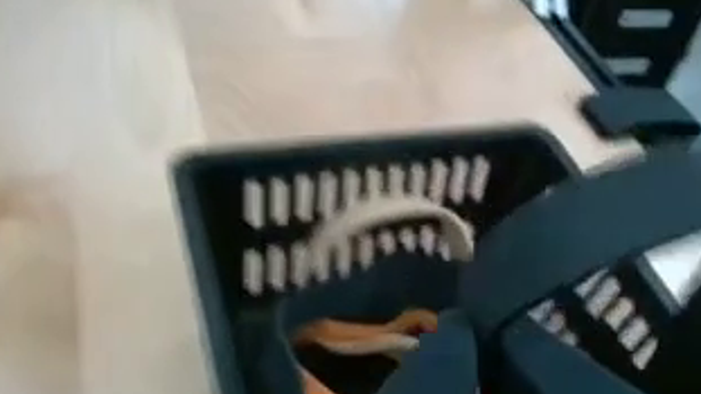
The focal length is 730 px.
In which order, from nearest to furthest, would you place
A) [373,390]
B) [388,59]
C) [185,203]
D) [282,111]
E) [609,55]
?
[185,203]
[373,390]
[282,111]
[388,59]
[609,55]

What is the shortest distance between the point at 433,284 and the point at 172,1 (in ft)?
0.666

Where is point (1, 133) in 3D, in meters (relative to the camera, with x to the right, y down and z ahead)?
(-0.122, -0.022, 0.265)

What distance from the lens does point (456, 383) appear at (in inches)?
3.10

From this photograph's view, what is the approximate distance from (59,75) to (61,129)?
3.4cm

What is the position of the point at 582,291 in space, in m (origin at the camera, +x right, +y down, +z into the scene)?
(0.065, 0.027, 0.200)

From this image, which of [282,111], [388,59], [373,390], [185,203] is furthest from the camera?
[388,59]

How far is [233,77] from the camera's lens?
0.308 metres

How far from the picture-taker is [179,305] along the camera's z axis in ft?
0.724

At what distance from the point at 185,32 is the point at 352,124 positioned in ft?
0.295

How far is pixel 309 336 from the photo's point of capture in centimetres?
20.3

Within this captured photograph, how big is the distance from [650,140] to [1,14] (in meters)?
0.285

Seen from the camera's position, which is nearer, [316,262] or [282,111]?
[316,262]

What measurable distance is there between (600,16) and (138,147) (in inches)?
15.08

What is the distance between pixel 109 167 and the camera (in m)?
0.259

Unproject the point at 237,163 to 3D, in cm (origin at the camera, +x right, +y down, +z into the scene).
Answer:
(-2.9, -0.9, 19.1)

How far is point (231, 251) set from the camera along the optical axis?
0.667 ft

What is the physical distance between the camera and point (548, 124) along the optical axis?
314 millimetres

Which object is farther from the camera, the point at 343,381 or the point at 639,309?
the point at 343,381

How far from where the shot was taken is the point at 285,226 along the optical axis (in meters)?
0.205

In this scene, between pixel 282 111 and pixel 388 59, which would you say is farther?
pixel 388 59

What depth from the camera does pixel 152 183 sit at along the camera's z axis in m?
0.256
